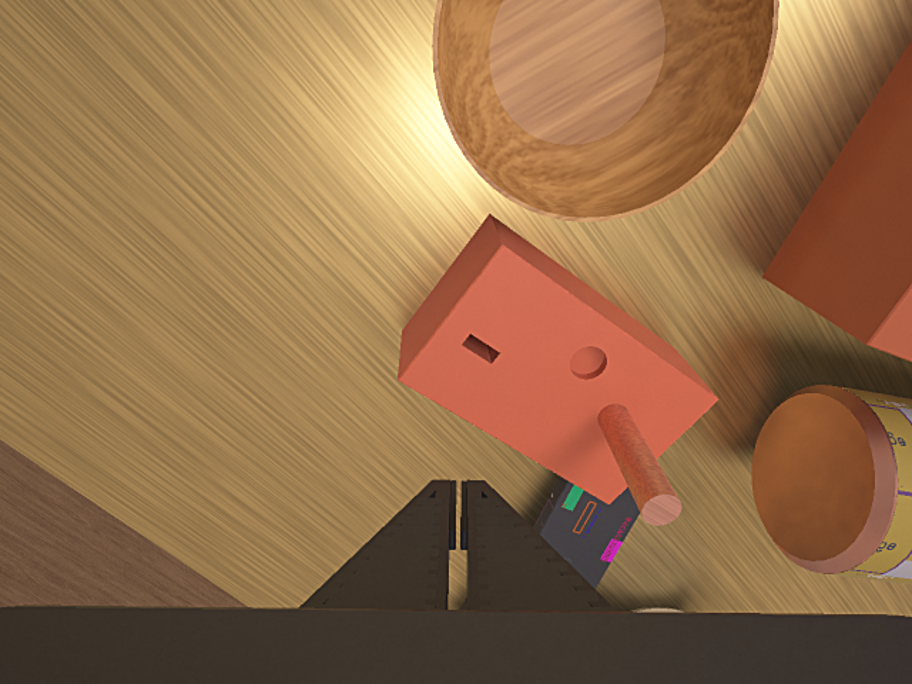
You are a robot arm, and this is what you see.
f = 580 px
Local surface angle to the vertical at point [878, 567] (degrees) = 69
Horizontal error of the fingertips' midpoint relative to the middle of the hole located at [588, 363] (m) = 0.052
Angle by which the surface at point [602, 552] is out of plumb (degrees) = 81
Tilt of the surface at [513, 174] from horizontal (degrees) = 61
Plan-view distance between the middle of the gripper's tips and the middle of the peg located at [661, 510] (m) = 0.072
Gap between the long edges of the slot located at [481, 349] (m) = 0.005
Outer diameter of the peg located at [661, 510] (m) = 0.012
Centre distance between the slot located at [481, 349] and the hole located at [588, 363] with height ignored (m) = 0.038
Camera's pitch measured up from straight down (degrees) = 26
